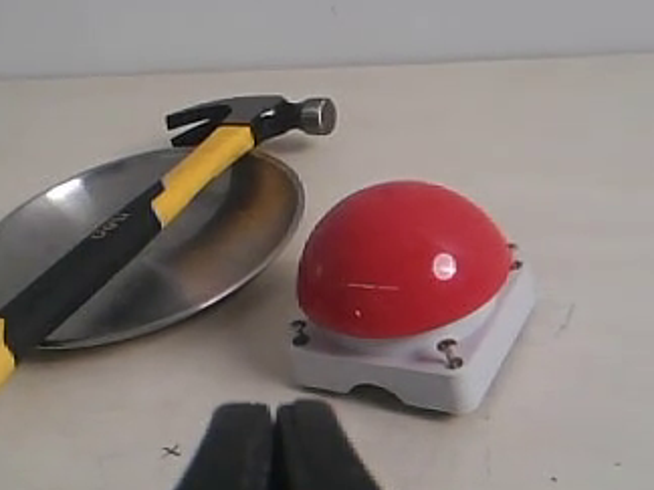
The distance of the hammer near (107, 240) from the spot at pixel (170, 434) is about 0.12 m.
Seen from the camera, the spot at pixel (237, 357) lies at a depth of 0.48 m.
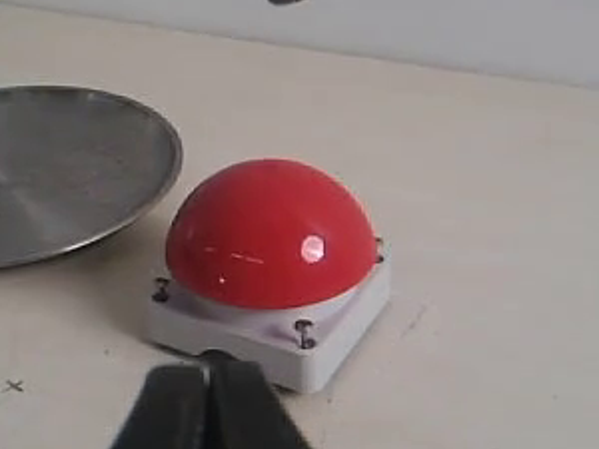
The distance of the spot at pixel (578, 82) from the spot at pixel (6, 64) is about 0.41 m.
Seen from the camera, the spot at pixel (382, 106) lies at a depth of 0.65 m.
